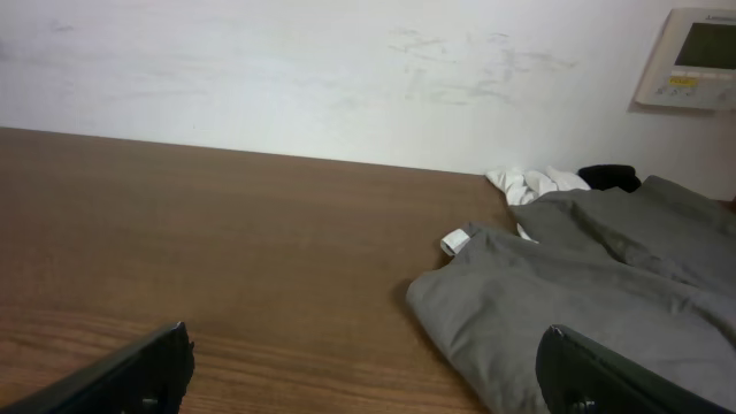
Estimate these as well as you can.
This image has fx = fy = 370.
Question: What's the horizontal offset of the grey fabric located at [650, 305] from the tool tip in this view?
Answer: right by 9.2 in

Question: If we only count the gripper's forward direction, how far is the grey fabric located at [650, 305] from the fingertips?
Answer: 6.8 in

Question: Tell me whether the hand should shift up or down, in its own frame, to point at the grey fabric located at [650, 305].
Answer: down

